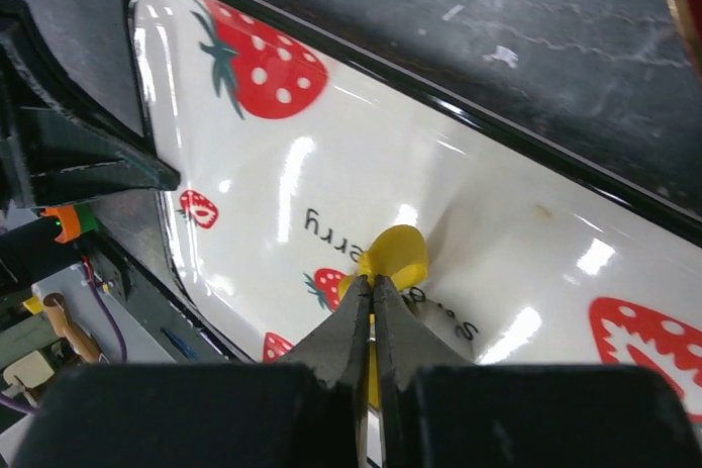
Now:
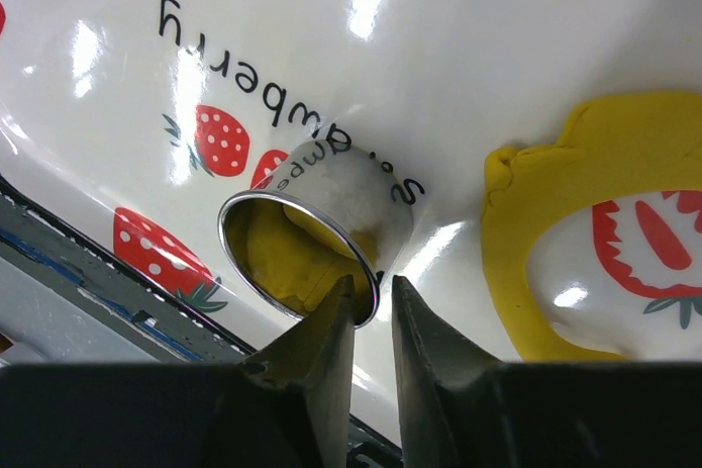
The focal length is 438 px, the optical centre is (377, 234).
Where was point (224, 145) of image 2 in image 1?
hidden
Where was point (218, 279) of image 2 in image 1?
hidden
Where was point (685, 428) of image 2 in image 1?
on the gripper
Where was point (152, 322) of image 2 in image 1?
hidden
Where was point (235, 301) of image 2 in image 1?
hidden
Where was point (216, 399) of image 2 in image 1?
on the gripper
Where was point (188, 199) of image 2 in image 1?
hidden
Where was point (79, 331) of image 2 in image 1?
hidden
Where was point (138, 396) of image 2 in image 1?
on the gripper
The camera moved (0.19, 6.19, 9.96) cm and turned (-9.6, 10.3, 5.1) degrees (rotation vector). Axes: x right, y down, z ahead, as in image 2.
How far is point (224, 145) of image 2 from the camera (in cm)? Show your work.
In image 1: hidden, so can't triangulate
Depth by eye ≈ 17.4 cm
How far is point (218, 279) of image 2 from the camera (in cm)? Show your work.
In image 1: hidden, so can't triangulate
Depth by eye ≈ 24.6 cm
